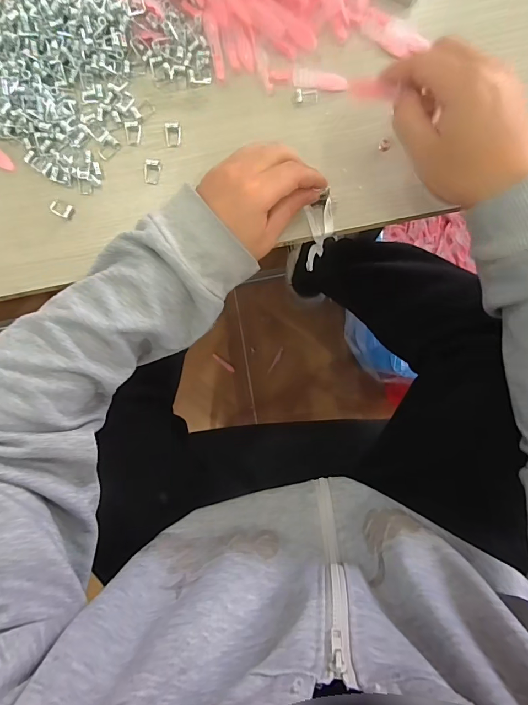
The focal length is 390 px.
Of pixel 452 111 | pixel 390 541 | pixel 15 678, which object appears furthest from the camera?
pixel 390 541

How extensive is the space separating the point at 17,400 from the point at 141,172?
255 millimetres

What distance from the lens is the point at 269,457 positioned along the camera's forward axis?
0.659 metres

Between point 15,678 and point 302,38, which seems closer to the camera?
point 15,678

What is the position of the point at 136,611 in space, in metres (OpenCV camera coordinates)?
(-0.091, 0.185, 0.277)

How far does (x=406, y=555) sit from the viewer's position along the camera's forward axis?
309 millimetres

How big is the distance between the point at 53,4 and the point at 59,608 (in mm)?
538

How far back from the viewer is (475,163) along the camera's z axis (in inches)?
10.82

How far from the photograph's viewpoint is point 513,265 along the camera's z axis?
29.1cm

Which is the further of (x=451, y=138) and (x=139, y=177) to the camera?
(x=139, y=177)

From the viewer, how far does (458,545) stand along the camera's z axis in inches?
16.11

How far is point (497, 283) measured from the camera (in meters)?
0.316

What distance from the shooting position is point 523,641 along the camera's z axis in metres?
0.221

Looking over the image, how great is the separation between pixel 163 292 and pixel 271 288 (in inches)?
32.72

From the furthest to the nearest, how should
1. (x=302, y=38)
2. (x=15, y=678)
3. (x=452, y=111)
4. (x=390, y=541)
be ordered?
(x=302, y=38), (x=390, y=541), (x=452, y=111), (x=15, y=678)

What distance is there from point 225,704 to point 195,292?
0.882ft

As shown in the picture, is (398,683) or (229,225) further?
(229,225)

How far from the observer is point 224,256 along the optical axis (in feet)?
1.069

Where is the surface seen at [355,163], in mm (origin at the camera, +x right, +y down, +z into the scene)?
(90, -188, 383)

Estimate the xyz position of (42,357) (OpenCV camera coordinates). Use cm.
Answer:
(-17.3, 0.4, 30.1)

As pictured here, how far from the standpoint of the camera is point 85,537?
1.106 feet

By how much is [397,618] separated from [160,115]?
1.643 ft

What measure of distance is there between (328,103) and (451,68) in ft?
0.477
